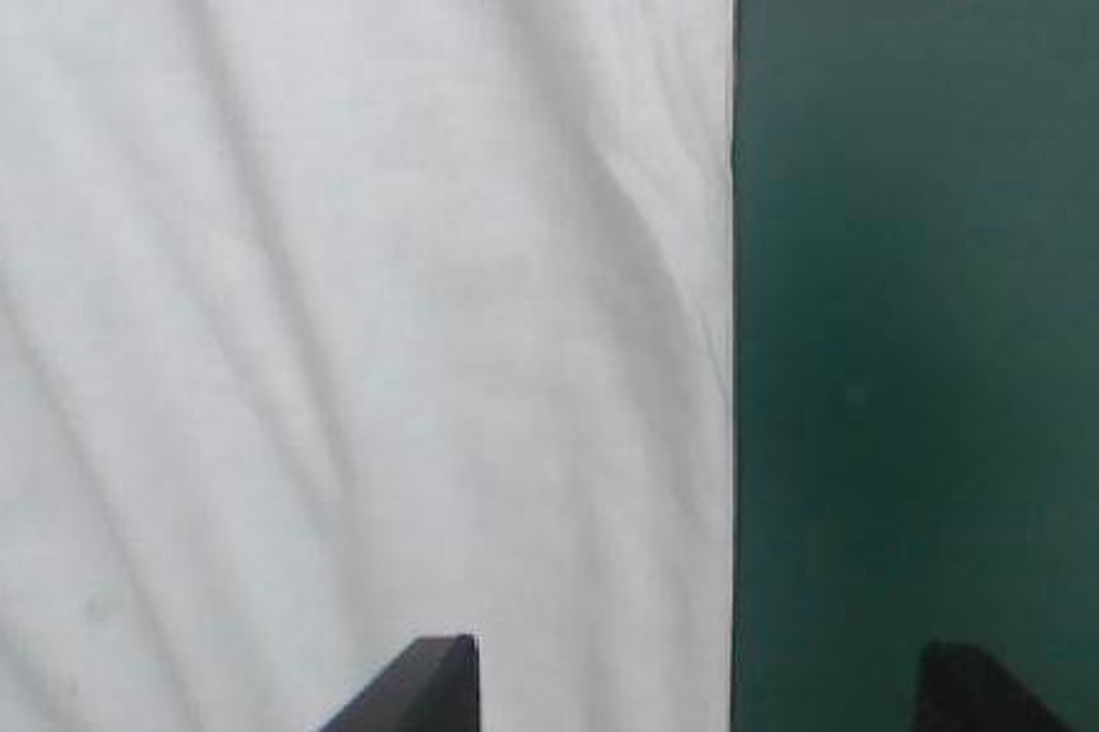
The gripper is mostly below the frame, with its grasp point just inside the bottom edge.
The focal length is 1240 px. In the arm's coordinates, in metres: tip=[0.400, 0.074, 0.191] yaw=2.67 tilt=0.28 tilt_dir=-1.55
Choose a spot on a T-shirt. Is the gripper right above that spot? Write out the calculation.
T-shirt: at (262, 312)
Where the gripper would land: (765, 512)
Offset right in the image: about -0.089 m
Offset up in the image: about 0.034 m
Image right, in the arm's axes = (cos(yaw), sin(yaw)) = (cos(2.67), sin(2.67)) = (-0.891, 0.454)
Image up, in the arm's axes = (-sin(yaw), cos(yaw)) = (-0.454, -0.891)
Move = offset right * image right + offset up * image up = -0.089 * (-0.891, 0.454) + 0.034 * (-0.454, -0.891) = (0.064, -0.071) m
Goal = tip + move = (0.400, 0.074) + (0.064, -0.071) = (0.464, 0.003) m
Distance to move = sqrt(0.064^2 + (-0.071)^2) = 0.096 m
Lined up (within 0.02 m)? 0.096 >= 0.02, so no
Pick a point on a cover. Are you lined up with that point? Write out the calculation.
Cover: at (435, 362)
Where the gripper would land: (765, 512)
Offset right in the image: about -0.058 m
Offset up in the image: about 0.026 m
Image right, in the arm's axes = (cos(yaw), sin(yaw)) = (cos(2.67), sin(2.67)) = (-0.891, 0.454)
Image up, in the arm's axes = (-sin(yaw), cos(yaw)) = (-0.454, -0.891)
Move = offset right * image right + offset up * image up = -0.058 * (-0.891, 0.454) + 0.026 * (-0.454, -0.891) = (0.040, -0.049) m
Goal = tip + move = (0.400, 0.074) + (0.040, -0.049) = (0.440, 0.025) m
Distance to move = sqrt(0.040^2 + (-0.049)^2) = 0.063 m
Lined up (within 0.02 m)? 0.063 >= 0.02, so no
